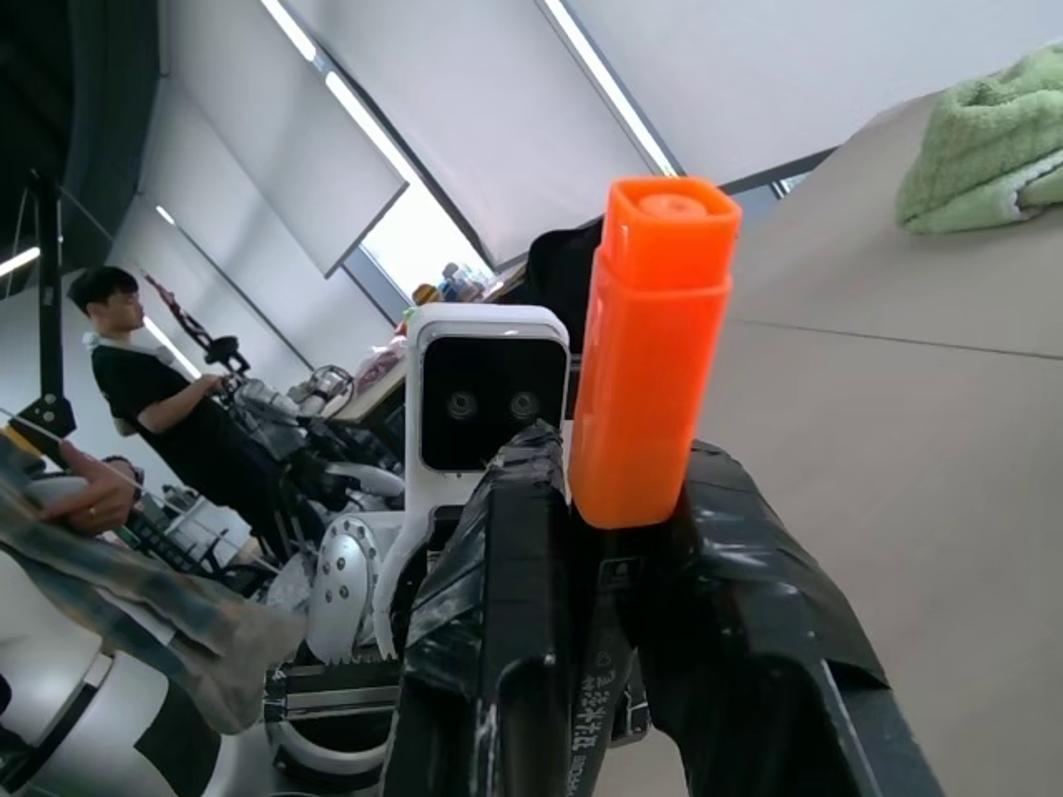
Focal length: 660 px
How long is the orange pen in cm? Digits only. 3.5
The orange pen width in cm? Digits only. 1.2
